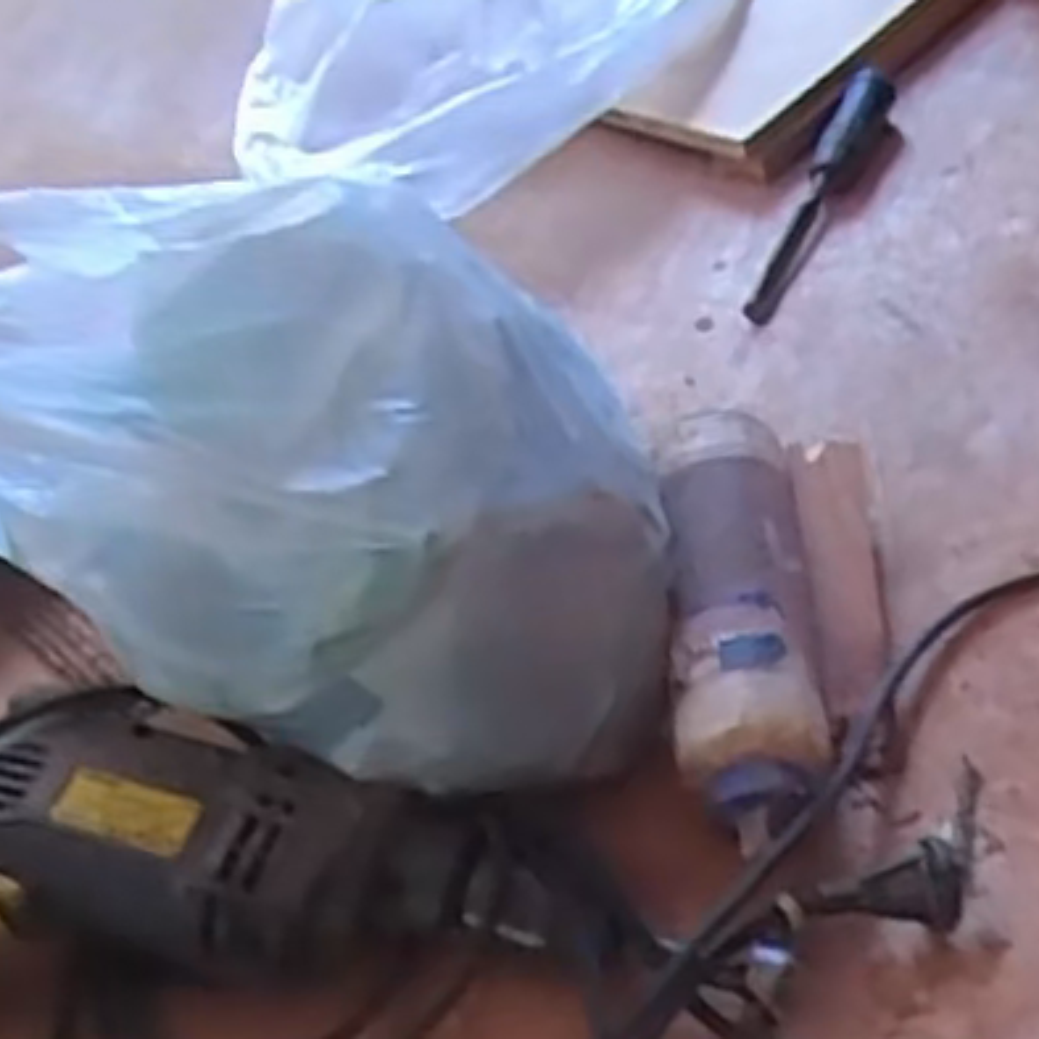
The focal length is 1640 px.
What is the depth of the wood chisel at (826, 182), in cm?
91.2
